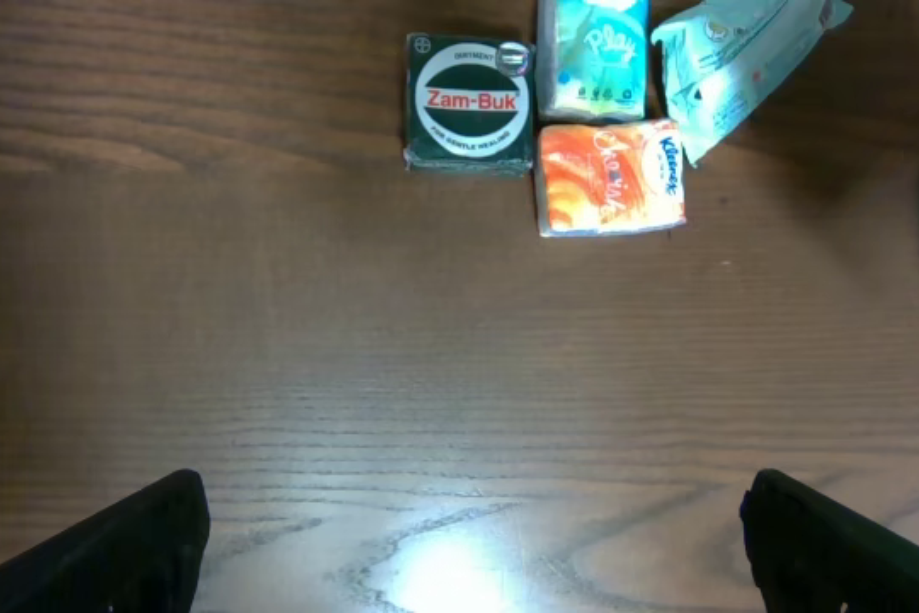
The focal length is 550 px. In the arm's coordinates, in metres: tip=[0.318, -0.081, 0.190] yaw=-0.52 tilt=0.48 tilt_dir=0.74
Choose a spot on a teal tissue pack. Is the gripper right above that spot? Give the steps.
Teal tissue pack: pixel (591, 50)
Going straight down, the gripper lands at: (412, 370)
Error right in the image ~ 0.083 m
Error up in the image ~ 0.159 m
Image right, in the arm's axes = (cos(yaw), sin(yaw)) = (cos(-0.52), sin(-0.52)) = (0.868, -0.497)
Image up, in the arm's axes = (-sin(yaw), cos(yaw)) = (0.497, 0.868)
Move = error right * image right + error up * image up = 0.083 * (0.868, -0.497) + 0.159 * (0.497, 0.868) = (0.151, 0.097) m
Target = tip + move = (0.318, -0.081) + (0.151, 0.097) = (0.469, 0.016) m
Length of the move = sqrt(0.151**2 + 0.097**2) = 0.179 m
Lined up (within 0.02 m)? 0.179 >= 0.02, so no
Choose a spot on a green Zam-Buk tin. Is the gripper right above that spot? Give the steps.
Green Zam-Buk tin: pixel (470, 84)
Going straight down, the gripper lands at: (412, 370)
Error right in the image ~ 0.026 m
Error up in the image ~ 0.143 m
Image right, in the arm's axes = (cos(yaw), sin(yaw)) = (cos(-0.52), sin(-0.52)) = (0.868, -0.497)
Image up, in the arm's axes = (-sin(yaw), cos(yaw)) = (0.497, 0.868)
Move = error right * image right + error up * image up = 0.026 * (0.868, -0.497) + 0.143 * (0.497, 0.868) = (0.094, 0.111) m
Target = tip + move = (0.318, -0.081) + (0.094, 0.111) = (0.412, 0.030) m
Length of the move = sqrt(0.094**2 + 0.111**2) = 0.145 m
Lined up (within 0.02 m)? 0.145 >= 0.02, so no
